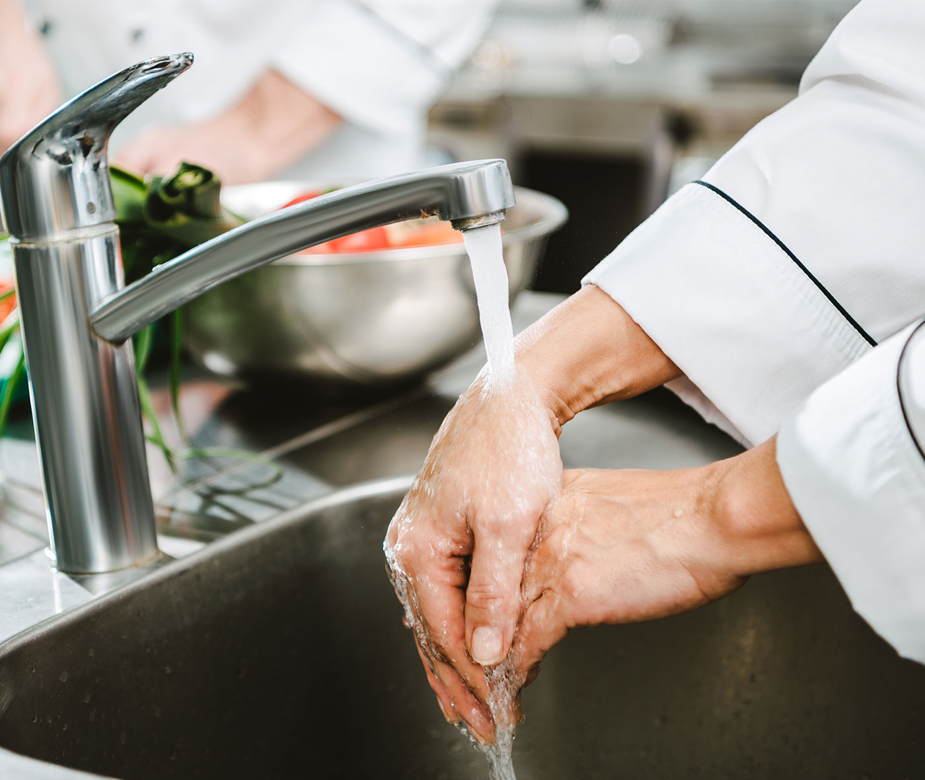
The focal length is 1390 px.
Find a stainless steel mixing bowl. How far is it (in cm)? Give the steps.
Pixel: (355, 305)
Edge pixels: (186, 338), (563, 221)
Apparent size = √((563 - 186)² + (338 - 221)²) = 395 px
True size ≈ 25.6 cm
Depth = focal length × true size / apparent size = 1390 × 25.6 / 395 = 90.1 cm
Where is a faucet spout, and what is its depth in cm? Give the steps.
Pixel: (308, 231)
Edge pixels: (90, 316), (508, 171)
Apparent size = √((508 - 90)² + (316 - 171)²) = 442 px
True size ≈ 21.1 cm
Depth = focal length × true size / apparent size = 1390 × 21.1 / 442 = 66.4 cm
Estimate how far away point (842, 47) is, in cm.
77.1
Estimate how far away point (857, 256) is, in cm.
75.2
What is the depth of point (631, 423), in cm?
96.0
